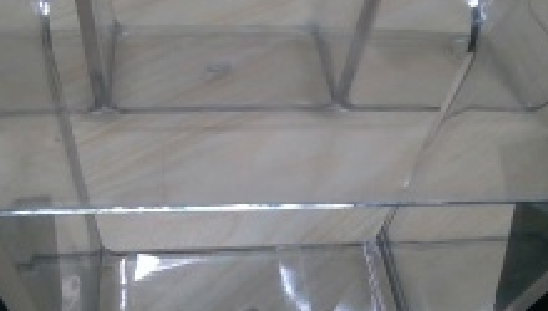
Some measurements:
<question>Does point (130, 143) fall at a range of less than 5 inches from the camera? (yes/no)</question>
<answer>no</answer>
<question>is point (317, 292) closer than 2.6 inches to the camera
(yes/no)</question>
<answer>no</answer>
<question>If I'm looking through this camera, how far away is point (235, 287)? Roughly is fine. Don't use digits.</question>
<answer>six inches</answer>
<question>Work out how far point (215, 257) is from the camera's viewpoint. Roughly is fine. Don't use digits.</question>
<answer>six inches</answer>
<question>Tell me the distance from the viewpoint to point (140, 257). Roughly is fine. Don't use digits.</question>
<answer>six inches</answer>
<question>Tell me whether point (265, 269) is closer to the camera than point (173, 18). (yes/no)</question>
<answer>yes</answer>
